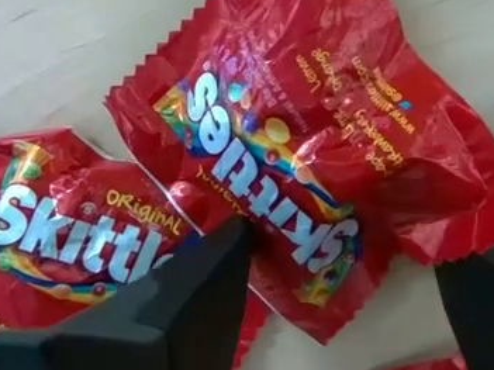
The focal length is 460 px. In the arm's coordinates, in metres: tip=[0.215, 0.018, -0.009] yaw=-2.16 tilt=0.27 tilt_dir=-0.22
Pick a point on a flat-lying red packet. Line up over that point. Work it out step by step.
Flat-lying red packet: pixel (310, 137)
Spot straight below the gripper: (343, 234)
Gap right in the picture ≈ -0.005 m
Gap up in the picture ≈ 0.024 m
Picture right, in the arm's axes = (cos(yaw), sin(yaw)) = (cos(-2.16), sin(-2.16)) = (-0.556, -0.831)
Picture up, in the arm's axes = (-sin(yaw), cos(yaw)) = (0.831, -0.556)
Move = gap right * picture right + gap up * picture up = -0.005 * (-0.556, -0.831) + 0.024 * (0.831, -0.556) = (0.023, -0.009) m
New position = tip + move = (0.215, 0.018) + (0.023, -0.009) = (0.238, 0.009) m
Length of the move = sqrt(0.023^2 + (-0.009)^2) = 0.025 m
Lined up to begin with (within 0.02 m)? 0.025 >= 0.02, so no
